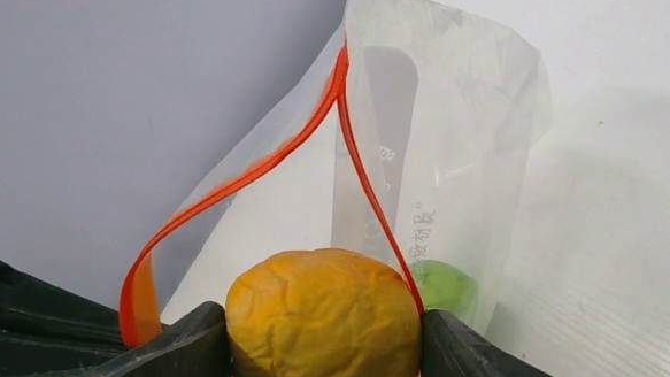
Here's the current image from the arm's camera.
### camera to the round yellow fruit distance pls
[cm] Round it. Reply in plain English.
Around 12 cm.

